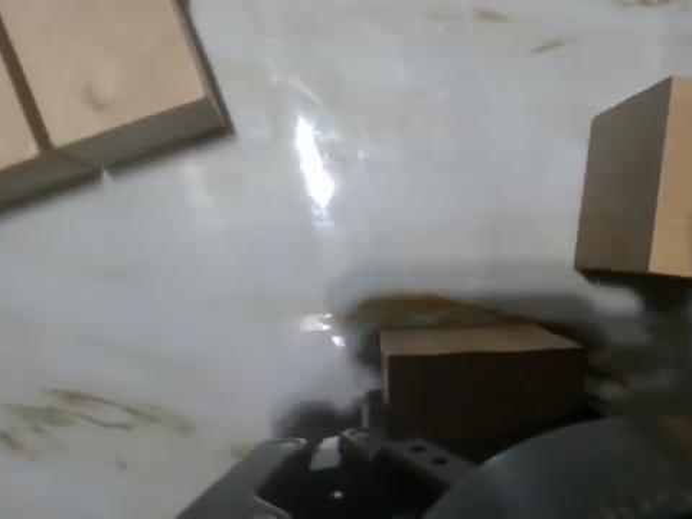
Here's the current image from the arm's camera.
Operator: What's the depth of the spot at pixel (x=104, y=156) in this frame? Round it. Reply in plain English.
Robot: Relative to the camera, the spot at pixel (x=104, y=156) sits at a depth of 9 in.
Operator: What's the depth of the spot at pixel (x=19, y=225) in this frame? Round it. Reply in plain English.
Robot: Relative to the camera, the spot at pixel (x=19, y=225) sits at a depth of 10 in.
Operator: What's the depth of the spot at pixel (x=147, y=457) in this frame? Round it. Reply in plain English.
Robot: Relative to the camera, the spot at pixel (x=147, y=457) sits at a depth of 10 in.
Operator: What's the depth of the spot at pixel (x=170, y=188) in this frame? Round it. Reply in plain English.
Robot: Relative to the camera, the spot at pixel (x=170, y=188) sits at a depth of 10 in.
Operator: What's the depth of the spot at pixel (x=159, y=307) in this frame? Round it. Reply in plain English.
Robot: Relative to the camera, the spot at pixel (x=159, y=307) sits at a depth of 10 in.
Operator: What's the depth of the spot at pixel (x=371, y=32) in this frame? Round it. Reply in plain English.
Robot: Relative to the camera, the spot at pixel (x=371, y=32) sits at a depth of 10 in.
